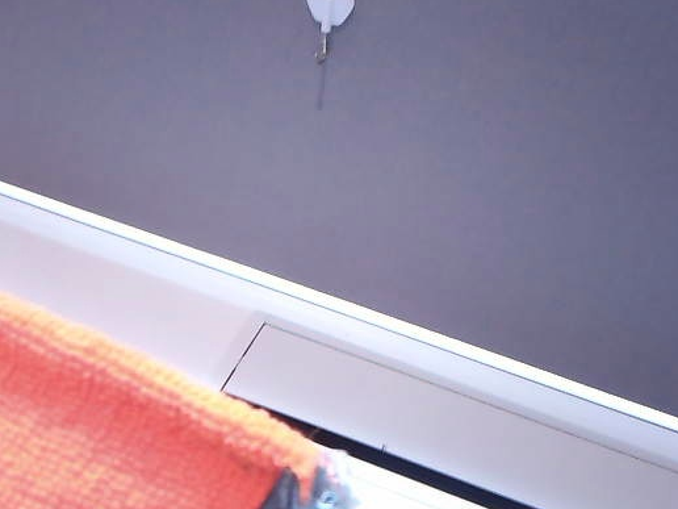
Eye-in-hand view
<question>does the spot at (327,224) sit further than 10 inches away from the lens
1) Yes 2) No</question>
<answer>1)</answer>
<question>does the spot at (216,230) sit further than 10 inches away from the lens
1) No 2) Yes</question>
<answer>2)</answer>
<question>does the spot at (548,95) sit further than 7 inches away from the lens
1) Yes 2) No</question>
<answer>1)</answer>
